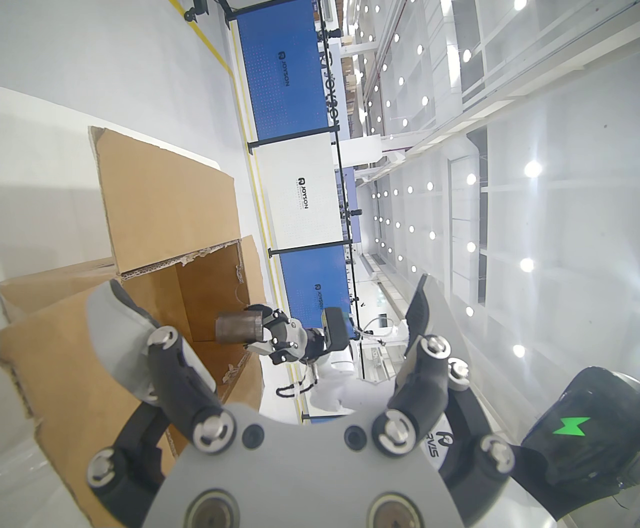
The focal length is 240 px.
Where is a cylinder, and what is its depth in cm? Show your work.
Location: (234, 327)
Edges: (215, 327), (262, 327)
Size in the image = 262 - 215 = 47 px
True size ≈ 6.9 cm
Distance from the camera = focal length · true size / size in the image = 240 · 6.9 / 47 = 35.2 cm
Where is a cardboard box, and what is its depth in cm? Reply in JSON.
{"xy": [161, 233], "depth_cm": 24.0}
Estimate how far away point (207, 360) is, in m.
0.468
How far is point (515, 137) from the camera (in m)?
3.688
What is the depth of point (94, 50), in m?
0.961
